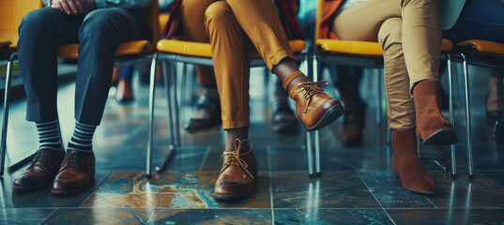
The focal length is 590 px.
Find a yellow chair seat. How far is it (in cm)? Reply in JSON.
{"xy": [206, 47], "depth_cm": 182.9}
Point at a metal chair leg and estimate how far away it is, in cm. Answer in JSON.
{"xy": [467, 117], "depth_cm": 182.9}
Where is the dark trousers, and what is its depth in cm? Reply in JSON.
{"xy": [90, 57], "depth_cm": 174.6}
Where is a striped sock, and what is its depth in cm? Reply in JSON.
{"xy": [83, 138], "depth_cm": 177.6}
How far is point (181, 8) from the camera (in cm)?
190.5
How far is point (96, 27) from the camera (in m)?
1.760
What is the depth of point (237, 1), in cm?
175.4
